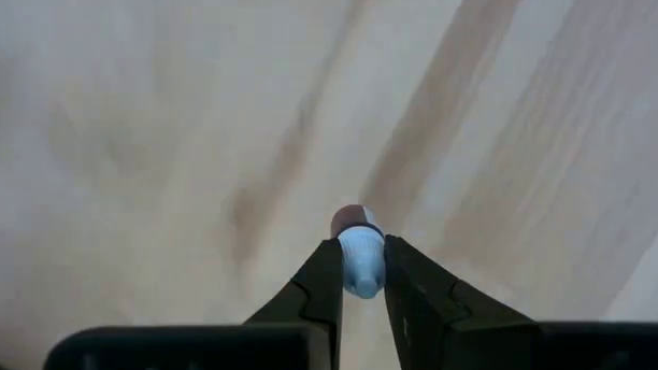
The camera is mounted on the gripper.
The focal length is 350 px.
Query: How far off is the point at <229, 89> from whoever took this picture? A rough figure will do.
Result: 18 centimetres
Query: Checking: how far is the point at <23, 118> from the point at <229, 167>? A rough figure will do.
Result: 12 centimetres
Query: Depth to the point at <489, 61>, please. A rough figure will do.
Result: 17 centimetres
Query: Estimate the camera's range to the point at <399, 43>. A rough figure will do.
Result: 17 centimetres
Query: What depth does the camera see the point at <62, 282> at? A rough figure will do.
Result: 20 centimetres
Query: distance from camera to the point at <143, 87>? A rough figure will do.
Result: 18 centimetres
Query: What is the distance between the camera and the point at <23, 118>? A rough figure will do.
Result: 19 centimetres
